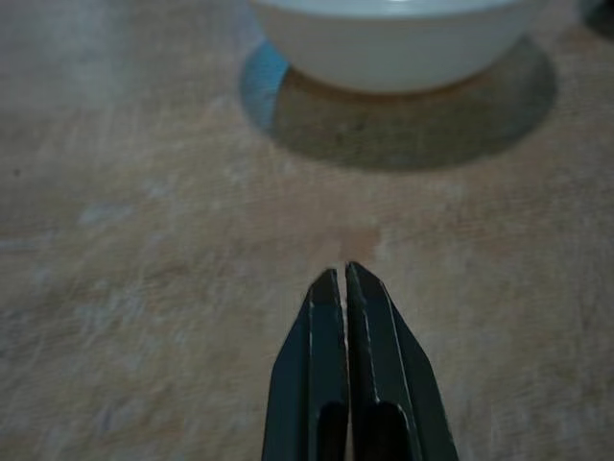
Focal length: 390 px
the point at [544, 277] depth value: 0.121 meters
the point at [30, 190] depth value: 0.168 meters
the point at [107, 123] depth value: 0.193 meters
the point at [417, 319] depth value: 0.116 meters
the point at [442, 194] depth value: 0.145 meters
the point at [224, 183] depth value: 0.158 meters
